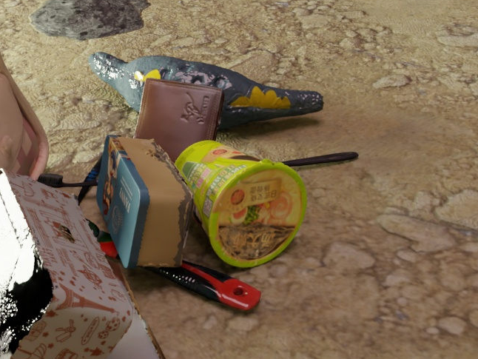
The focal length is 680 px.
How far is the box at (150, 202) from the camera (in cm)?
69.6
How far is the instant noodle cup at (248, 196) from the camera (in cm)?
71.0
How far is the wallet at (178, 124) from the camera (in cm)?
82.9
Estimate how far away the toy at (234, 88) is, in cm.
92.5
